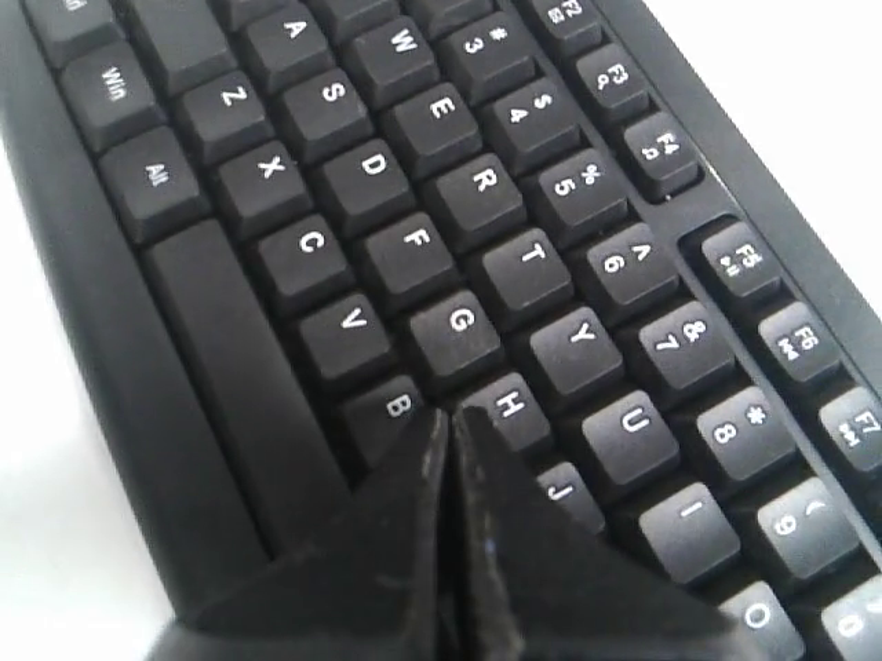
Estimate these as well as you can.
Question: sideways and vertical correction to aim the gripper at the keyboard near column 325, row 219 (mm)? Reply in plain English.
Answer: The planar move that aligns the end effector with the keyboard is 25 mm to the left and 41 mm up.

Question: How far must you still advance to be level with the keyboard (mm)? Reply in plain English.
Answer: For the fingertips to be even with the keyboard, the arm must advance 36 mm.

